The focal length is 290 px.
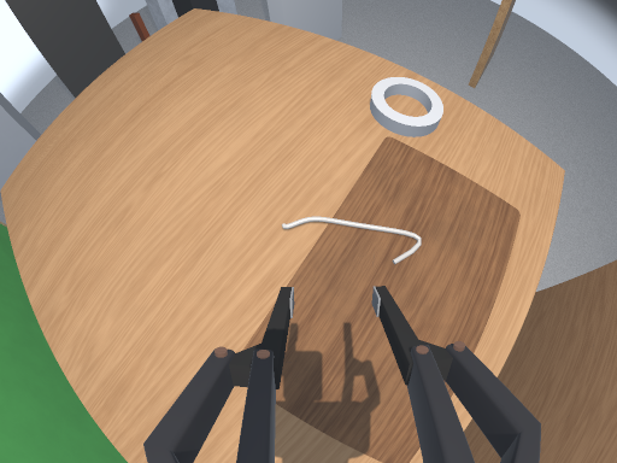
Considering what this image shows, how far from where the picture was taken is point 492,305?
286 millimetres

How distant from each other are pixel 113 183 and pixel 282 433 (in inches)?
17.14

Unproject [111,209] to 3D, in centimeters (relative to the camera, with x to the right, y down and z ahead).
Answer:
(-30.6, -3.5, 37.0)

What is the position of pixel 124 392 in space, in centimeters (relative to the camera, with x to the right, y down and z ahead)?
(-23.3, 20.4, 27.0)

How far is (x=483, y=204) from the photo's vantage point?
336mm

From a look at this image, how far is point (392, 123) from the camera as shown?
37.5 centimetres

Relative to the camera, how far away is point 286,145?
0.389 m

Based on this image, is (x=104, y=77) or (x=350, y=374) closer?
(x=350, y=374)

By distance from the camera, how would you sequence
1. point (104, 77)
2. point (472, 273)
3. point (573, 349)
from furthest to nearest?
point (104, 77) > point (573, 349) > point (472, 273)

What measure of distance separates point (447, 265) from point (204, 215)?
31.0 centimetres

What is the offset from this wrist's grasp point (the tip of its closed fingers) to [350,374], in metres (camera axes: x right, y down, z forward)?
(0.030, 0.115, 0.122)

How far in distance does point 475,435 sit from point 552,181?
1.976ft

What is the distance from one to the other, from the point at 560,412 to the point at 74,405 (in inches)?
34.50

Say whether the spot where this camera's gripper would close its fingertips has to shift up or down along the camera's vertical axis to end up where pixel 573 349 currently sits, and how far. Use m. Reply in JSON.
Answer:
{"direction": "down", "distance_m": 0.211}

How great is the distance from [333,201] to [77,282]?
396mm

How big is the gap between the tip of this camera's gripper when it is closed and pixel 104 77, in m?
0.788

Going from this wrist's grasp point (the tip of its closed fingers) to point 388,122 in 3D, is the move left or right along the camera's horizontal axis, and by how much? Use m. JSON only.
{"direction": "right", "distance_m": 0.101}

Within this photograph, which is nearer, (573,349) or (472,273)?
(472,273)

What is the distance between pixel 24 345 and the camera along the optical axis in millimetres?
310

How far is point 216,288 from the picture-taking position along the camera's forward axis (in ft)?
1.042

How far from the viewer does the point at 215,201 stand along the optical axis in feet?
1.184

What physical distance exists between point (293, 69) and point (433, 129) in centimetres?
26.6

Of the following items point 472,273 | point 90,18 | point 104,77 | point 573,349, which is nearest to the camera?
point 472,273

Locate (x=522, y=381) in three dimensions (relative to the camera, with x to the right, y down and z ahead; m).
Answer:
(0.509, 0.357, 0.479)

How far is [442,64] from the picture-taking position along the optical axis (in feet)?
5.847

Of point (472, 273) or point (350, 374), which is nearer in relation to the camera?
point (350, 374)

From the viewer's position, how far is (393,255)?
31.9 cm
